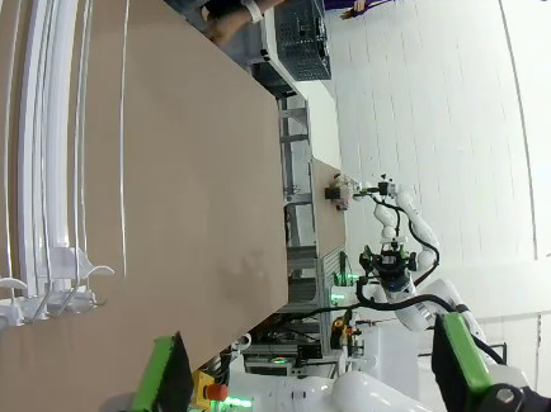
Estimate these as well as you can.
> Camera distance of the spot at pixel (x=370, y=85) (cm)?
459.4 centimeters, roughly.
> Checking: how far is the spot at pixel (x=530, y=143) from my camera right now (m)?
The spot at pixel (x=530, y=143) sits about 3.984 meters away.
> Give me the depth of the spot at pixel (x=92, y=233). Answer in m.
I'd estimate 0.492 meters.
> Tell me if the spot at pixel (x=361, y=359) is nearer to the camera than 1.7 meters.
No
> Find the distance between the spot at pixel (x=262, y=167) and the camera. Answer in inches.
Looks like 45.0 inches.
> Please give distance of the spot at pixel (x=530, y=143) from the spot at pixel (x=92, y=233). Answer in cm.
Approximately 445.2 centimeters.
